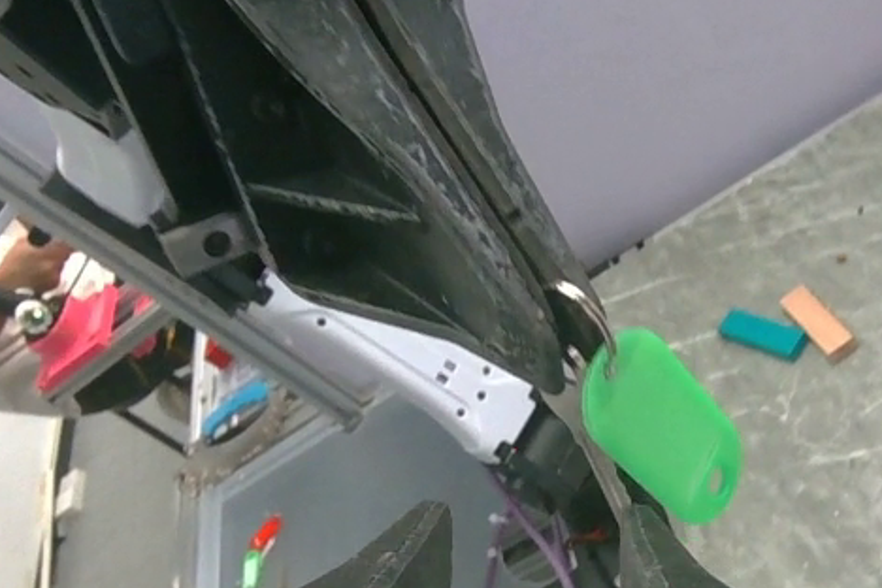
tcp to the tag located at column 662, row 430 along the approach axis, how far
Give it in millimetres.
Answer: 6 millimetres
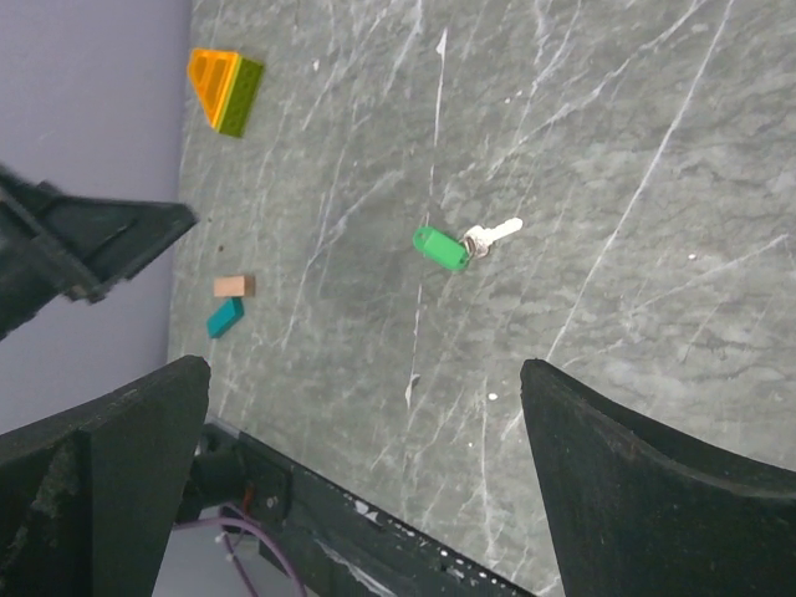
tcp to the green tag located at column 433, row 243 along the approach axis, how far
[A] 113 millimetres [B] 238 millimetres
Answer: [B]
